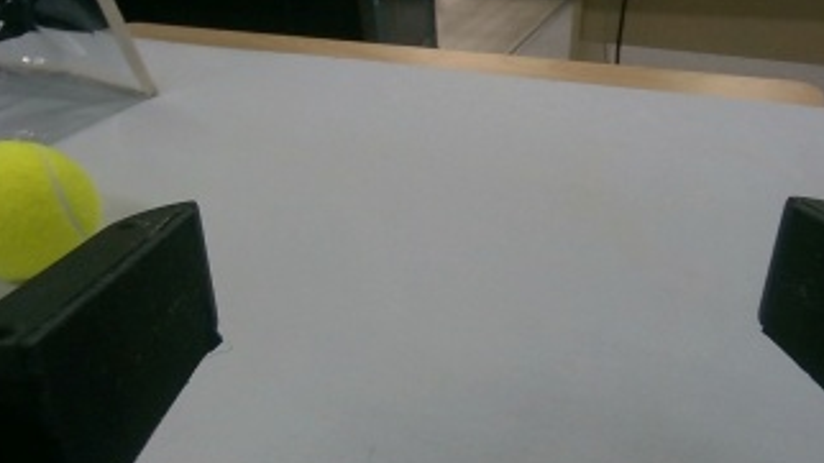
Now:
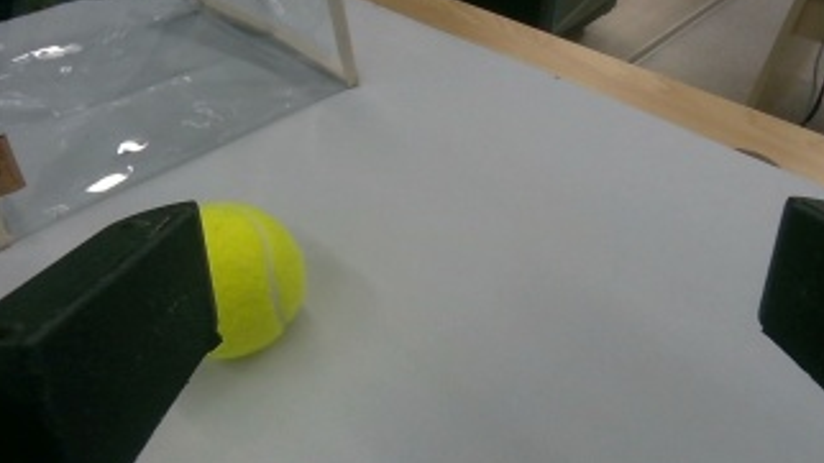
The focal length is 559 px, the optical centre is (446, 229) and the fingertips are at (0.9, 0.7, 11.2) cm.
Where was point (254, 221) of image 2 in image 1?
[35, 149]
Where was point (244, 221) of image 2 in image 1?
[20, 146]
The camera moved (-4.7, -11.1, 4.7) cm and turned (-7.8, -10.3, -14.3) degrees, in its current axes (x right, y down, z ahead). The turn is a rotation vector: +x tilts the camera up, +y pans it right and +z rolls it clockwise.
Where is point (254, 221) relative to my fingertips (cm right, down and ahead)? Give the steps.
In image 1: (35, 149)
Lens distortion: small
With the camera's turn undone = (35, 149) rotated by (7.8, 10.3, 14.3) degrees = (198, 0)
Disparity in y = 0 - 221 = -221 px
Pixels from centre = 0 - 229 = -229 px
Depth = (focal length × move down - pixels from centre × move ahead) / disparity = (559 × (-11.1) - (-229) × 4.7) / (-221) = (-6204.9 - (-1076.3)) / (-221) = -5128.6 / (-221) = 23.2 cm
Right of the camera = (x - centre x) × depth / focal length = (254 - 446) × 23.2 / 559 = -8.0 cm
Down from the camera = (y - centre y) × depth / focal length = (221 - 229) × 23.2 / 559 = -0.3 cm
From the fingertips = (right, down, depth) - fingertips = (-8.0, -0.3, 23.2) - (0.9, 0.7, 11.2) = (-8.9, -1.0, 12.0) cm
Between the fingers? no
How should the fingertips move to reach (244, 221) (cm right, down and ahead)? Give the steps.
In image 1: (20, 146)
Lens distortion: small
With the camera's turn undone = (20, 146) rotated by (7.8, 10.3, 14.3) degrees = (186, -5)
Disparity in y = -5 - 221 = -226 px
Pixels from centre = -5 - 229 = -234 px
Depth = (focal length × move down - pixels from centre × move ahead) / disparity = (559 × (-11.1) - (-234) × 4.7) / (-226) = (-6204.9 - (-1099.8)) / (-226) = -5105.1 / (-226) = 22.6 cm
Right of the camera = (x - centre x) × depth / focal length = (244 - 446) × 22.6 / 559 = -8.2 cm
Down from the camera = (y - centre y) × depth / focal length = (221 - 229) × 22.6 / 559 = -0.3 cm
From the fingertips = (right, down, depth) - fingertips = (-8.2, -0.3, 22.6) - (0.9, 0.7, 11.2) = (-9.1, -1.0, 11.4) cm
Between the fingers? no
